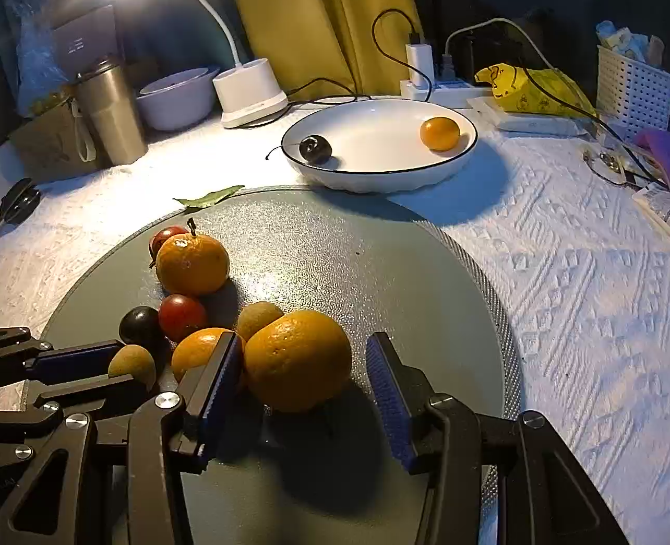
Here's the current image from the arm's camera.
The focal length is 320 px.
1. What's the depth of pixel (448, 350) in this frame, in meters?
0.143
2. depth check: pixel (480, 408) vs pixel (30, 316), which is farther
pixel (30, 316)
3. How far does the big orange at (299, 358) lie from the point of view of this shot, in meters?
0.108
